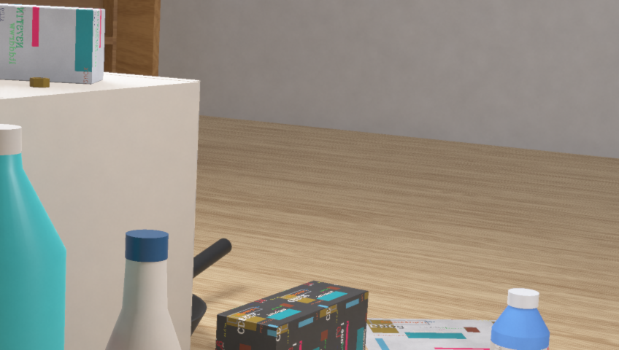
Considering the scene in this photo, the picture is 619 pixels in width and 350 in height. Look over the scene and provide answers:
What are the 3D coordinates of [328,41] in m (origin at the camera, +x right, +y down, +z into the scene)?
(0.058, -0.417, 3.671)

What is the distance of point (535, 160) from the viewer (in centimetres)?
316.8

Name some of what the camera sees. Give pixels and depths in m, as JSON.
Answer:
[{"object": "bottle", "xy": [520, 324], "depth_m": 1.136}]

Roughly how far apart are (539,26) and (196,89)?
249.6cm

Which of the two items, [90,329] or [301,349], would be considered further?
[301,349]

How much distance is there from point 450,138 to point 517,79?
0.270 m

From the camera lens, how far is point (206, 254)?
1529mm

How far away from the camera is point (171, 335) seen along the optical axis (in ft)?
2.711

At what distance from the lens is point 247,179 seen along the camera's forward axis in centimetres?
259.4

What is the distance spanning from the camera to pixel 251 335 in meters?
1.088

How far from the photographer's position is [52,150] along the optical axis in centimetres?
83.8

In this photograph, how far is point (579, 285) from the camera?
68.59 inches

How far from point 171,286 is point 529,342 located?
35.6 cm

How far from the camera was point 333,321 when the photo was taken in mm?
1165

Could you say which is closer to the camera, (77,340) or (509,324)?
(77,340)

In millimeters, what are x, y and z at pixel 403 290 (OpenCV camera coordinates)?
(132, 163, 1656)

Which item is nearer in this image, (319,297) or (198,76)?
(319,297)

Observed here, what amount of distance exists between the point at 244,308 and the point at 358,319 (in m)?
0.140
